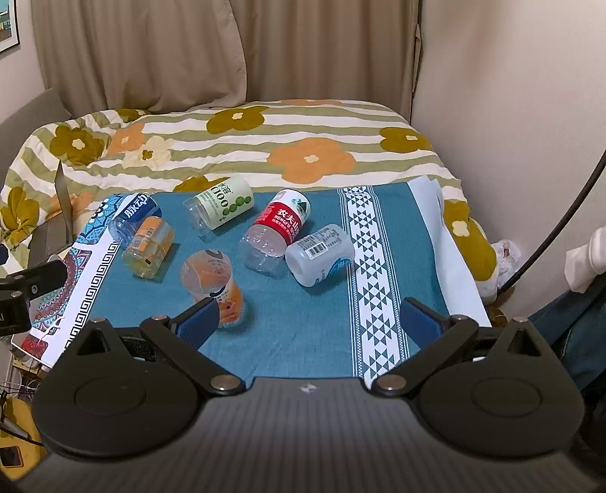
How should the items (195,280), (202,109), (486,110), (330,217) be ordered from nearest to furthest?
(195,280), (330,217), (486,110), (202,109)

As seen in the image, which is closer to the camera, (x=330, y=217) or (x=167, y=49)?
(x=330, y=217)

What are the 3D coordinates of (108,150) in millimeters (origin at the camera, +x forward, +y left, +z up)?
(1073, 960, 397)

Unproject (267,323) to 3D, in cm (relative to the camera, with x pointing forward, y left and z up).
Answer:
(33.3, 4.9, -11.1)

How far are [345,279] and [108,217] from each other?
0.47m

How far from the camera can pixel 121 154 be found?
101.7 cm

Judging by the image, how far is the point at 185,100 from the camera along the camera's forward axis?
133.1 cm

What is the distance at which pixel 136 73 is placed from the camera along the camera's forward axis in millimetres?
1191

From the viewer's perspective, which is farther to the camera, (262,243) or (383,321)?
(262,243)

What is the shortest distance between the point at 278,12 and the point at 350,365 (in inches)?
56.93

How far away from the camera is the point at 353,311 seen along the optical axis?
0.34 metres

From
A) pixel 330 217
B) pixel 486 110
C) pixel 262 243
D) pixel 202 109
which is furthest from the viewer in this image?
pixel 202 109

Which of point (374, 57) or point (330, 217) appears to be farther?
point (374, 57)

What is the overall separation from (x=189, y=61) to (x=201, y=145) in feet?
1.92

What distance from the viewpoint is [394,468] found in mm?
32

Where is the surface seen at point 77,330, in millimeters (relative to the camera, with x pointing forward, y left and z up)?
(299, 345, -147)

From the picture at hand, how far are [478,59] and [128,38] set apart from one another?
1655 mm

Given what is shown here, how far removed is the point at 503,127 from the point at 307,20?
102.5 centimetres

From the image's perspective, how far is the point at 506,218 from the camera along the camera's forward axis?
2.439ft

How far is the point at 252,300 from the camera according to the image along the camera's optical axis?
35.6 cm

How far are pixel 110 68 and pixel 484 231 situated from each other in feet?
6.50

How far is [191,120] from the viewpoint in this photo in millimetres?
1142

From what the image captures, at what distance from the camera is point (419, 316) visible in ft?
0.36
